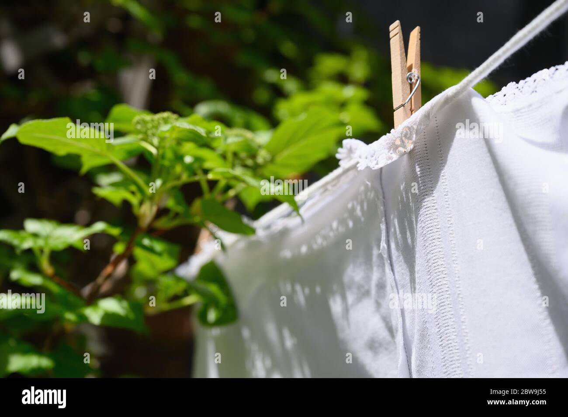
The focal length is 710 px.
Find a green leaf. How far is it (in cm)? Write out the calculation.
Pixel: (71, 145)
Endpoints: (23, 124), (146, 185)
Size in pixels = sqrt((146 - 23)^2 + (185 - 124)^2) = 137 px
Physical size: about 8.9 cm
Distance = focal length * physical size / size in pixels = 710 * 8.9 / 137 = 46.1 cm
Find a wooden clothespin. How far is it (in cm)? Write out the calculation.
Pixel: (404, 74)
Endpoints: (397, 20), (405, 119)
Size in pixels = sqrt((405 - 397)^2 + (119 - 20)^2) = 99 px
Physical size: about 5.7 cm
Distance = focal length * physical size / size in pixels = 710 * 5.7 / 99 = 40.9 cm
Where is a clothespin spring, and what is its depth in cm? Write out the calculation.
Pixel: (410, 81)
Endpoints: (395, 111), (416, 73)
Size in pixels = sqrt((416 - 395)^2 + (111 - 73)^2) = 43 px
Physical size: about 2.4 cm
Distance = focal length * physical size / size in pixels = 710 * 2.4 / 43 = 39.6 cm
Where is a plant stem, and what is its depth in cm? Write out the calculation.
Pixel: (111, 267)
Endpoints: (86, 300), (141, 228)
Size in pixels = sqrt((141 - 86)^2 + (300 - 228)^2) = 91 px
Physical size: about 6.7 cm
Distance = focal length * physical size / size in pixels = 710 * 6.7 / 91 = 52.3 cm
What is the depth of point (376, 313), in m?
0.443
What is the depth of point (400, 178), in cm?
41.4
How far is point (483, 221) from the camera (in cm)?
37.5
